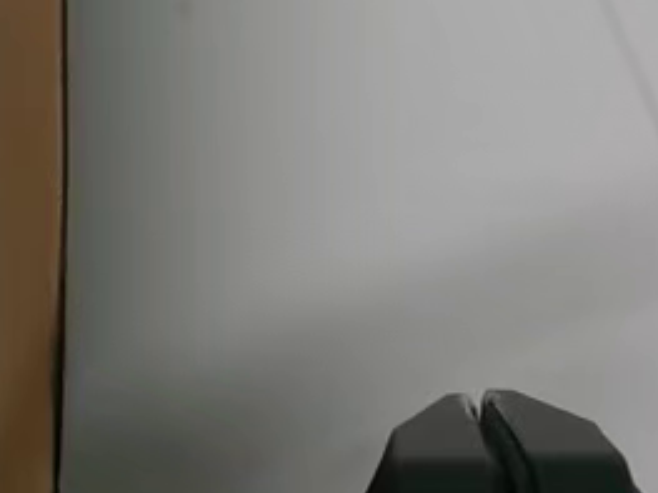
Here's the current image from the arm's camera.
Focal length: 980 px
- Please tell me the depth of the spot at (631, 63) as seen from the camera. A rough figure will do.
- 18 centimetres, roughly.
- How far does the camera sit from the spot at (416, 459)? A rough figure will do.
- Close to 7 centimetres.
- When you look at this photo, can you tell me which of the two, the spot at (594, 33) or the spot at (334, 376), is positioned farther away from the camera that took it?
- The spot at (594, 33) sits farther back.
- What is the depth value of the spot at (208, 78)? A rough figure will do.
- 15 centimetres from the camera.
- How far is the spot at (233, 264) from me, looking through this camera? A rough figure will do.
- 14 centimetres or so.
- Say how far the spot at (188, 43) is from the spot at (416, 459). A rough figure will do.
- Straight line: 9 centimetres.
